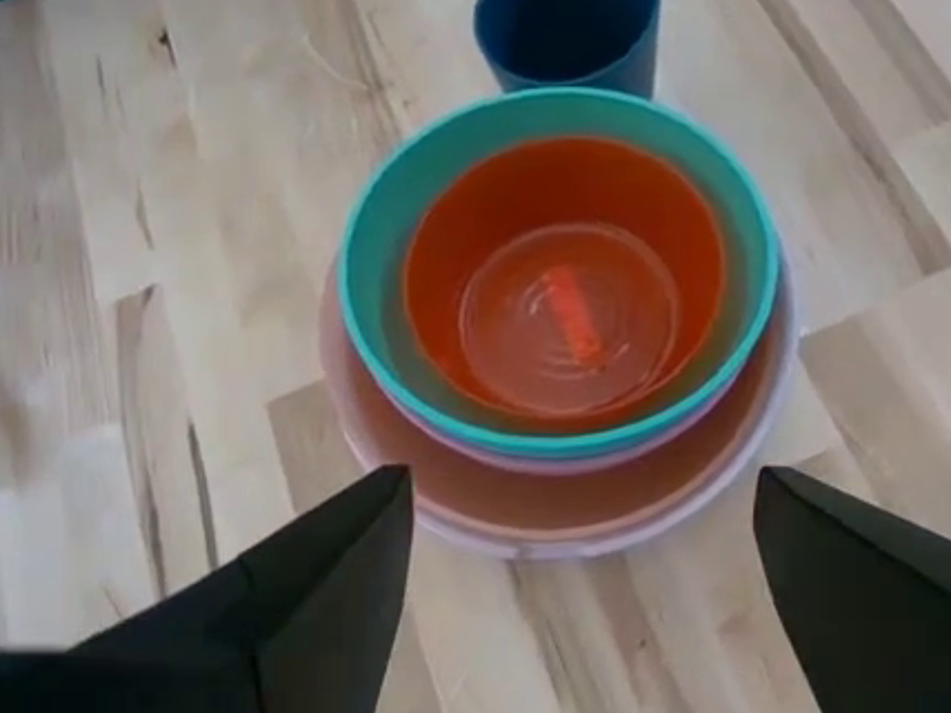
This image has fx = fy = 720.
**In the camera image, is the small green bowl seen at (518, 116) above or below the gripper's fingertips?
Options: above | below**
above

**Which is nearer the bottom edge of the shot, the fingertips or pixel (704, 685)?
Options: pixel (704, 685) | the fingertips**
pixel (704, 685)

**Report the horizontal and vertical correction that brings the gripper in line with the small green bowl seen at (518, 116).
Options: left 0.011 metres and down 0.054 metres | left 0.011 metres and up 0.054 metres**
left 0.011 metres and up 0.054 metres

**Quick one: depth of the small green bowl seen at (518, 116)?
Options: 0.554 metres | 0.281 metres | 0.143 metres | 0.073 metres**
0.281 metres

